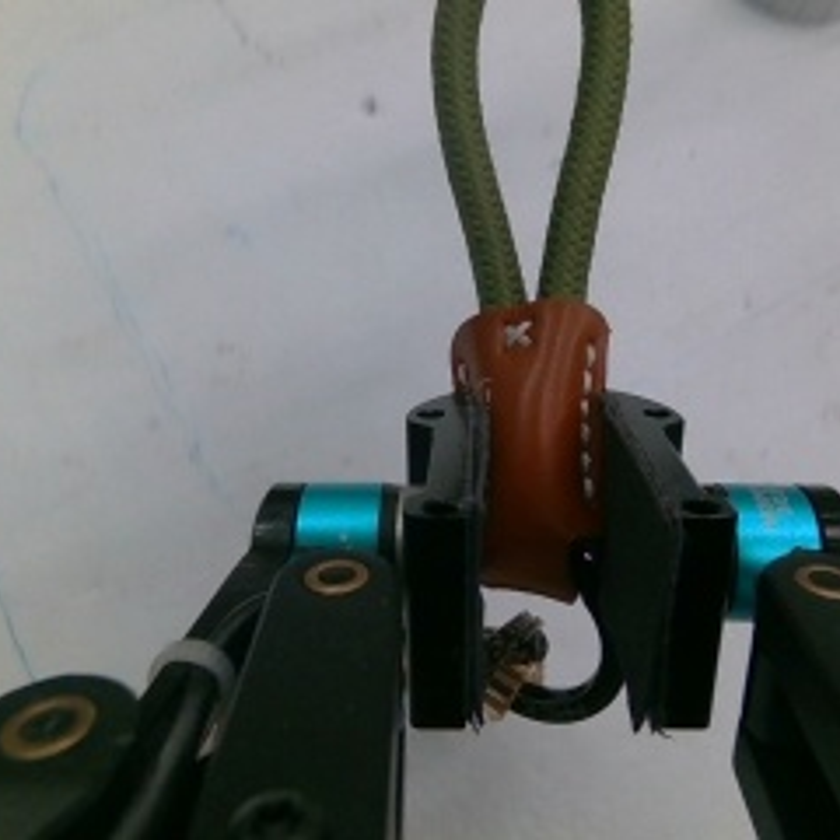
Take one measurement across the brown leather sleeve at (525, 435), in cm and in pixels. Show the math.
Real size ≈ 3.9 cm
Endpoints: (520, 588), (531, 304)
Size in the image = √((531 − 520)² + (588 − 304)²) = 284 px
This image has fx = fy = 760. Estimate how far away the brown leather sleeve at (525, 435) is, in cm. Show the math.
Depth = focal length × real size ÷ size in the image = 760 × 3.9 ÷ 284 = 10.4 cm
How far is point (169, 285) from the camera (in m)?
0.201
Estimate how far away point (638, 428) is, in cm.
9.5
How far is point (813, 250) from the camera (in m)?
0.230
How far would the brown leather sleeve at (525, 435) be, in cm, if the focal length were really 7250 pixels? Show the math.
Depth = focal length × real size ÷ size in the image = 7250 × 3.9 ÷ 284 = 99.6 cm
